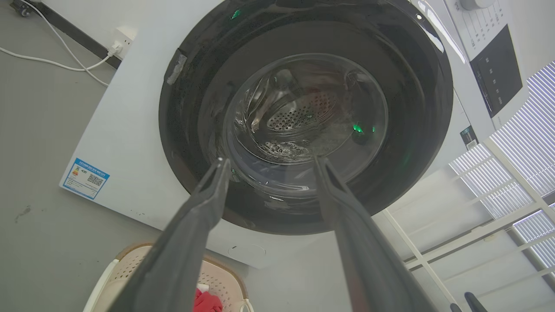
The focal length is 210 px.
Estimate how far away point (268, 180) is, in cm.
49.0
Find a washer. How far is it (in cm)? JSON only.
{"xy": [269, 83], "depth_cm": 38.5}
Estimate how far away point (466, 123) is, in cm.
44.1
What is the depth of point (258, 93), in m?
0.396
